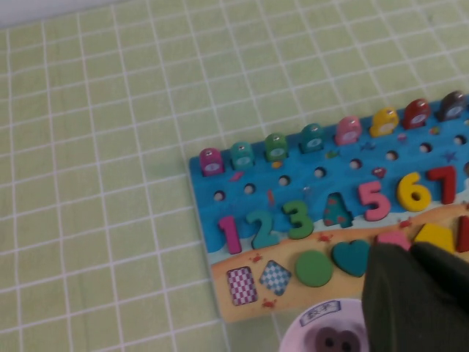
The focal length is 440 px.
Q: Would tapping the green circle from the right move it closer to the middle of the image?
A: yes
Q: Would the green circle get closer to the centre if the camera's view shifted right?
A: yes
